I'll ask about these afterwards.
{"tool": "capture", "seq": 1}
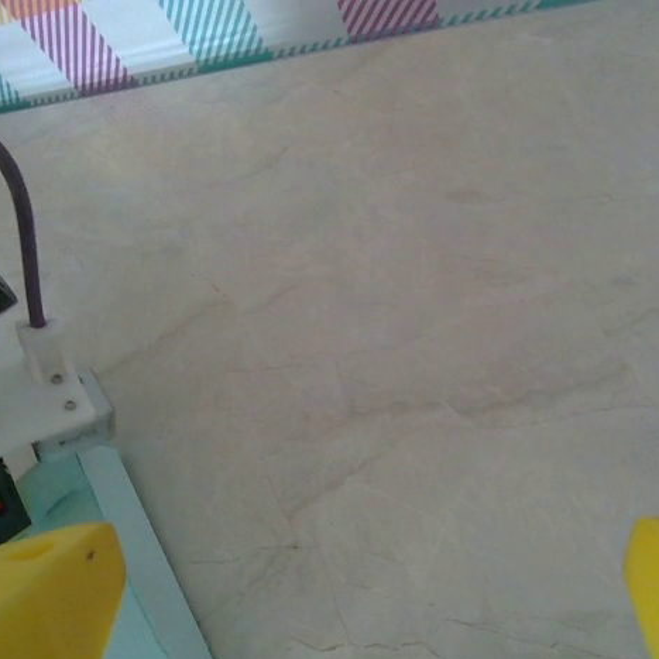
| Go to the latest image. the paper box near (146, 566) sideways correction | Left 5.2 inches |
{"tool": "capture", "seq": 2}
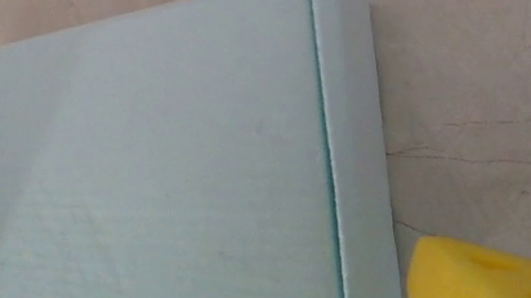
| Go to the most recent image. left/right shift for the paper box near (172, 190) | Left 0.3 inches |
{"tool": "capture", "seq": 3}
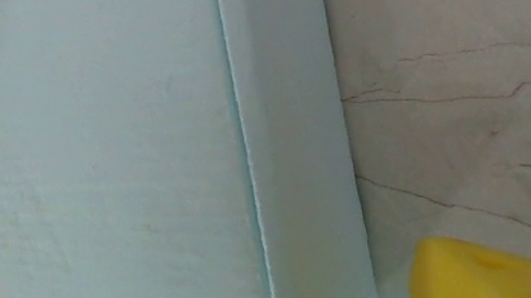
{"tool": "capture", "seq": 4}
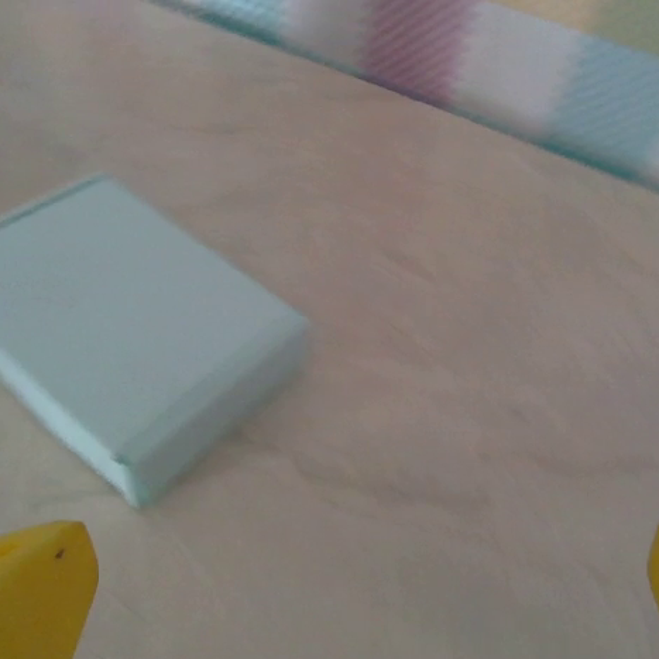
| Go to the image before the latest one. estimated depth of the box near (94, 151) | 5.1 inches |
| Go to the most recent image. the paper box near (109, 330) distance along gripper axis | 5.9 inches |
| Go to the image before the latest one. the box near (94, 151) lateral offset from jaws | Left 1.0 inches |
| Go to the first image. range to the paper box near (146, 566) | 12.9 inches |
